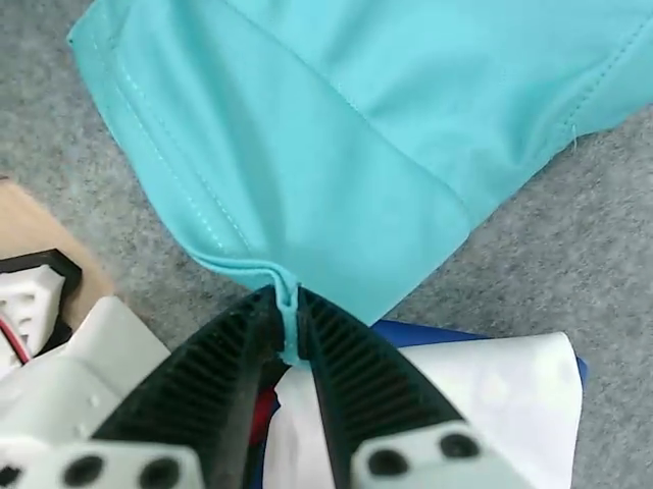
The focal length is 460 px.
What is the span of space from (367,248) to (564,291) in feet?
0.355

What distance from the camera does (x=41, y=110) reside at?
0.529 ft

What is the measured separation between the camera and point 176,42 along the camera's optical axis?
0.518ft

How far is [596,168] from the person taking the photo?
0.209 m

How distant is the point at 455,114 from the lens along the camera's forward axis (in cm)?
18.4

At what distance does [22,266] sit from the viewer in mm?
179

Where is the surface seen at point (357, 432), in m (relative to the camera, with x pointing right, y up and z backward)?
(0.007, -0.035, -0.083)

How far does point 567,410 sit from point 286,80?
176mm

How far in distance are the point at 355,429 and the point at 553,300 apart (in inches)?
7.16

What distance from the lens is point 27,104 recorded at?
15.9 centimetres

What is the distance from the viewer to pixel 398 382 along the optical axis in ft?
0.308

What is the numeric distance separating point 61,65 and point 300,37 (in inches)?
3.25

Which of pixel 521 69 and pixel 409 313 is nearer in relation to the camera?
pixel 521 69

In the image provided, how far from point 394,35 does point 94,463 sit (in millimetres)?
159

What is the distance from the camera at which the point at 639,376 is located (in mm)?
260

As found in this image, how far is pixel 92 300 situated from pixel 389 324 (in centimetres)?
12.6

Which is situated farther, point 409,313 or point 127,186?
point 409,313

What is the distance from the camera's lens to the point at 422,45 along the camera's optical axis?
17.3 centimetres

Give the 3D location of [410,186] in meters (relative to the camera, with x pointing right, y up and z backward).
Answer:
(0.037, 0.021, -0.191)

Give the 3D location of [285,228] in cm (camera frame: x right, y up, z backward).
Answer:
(-1.4, 0.4, -18.6)
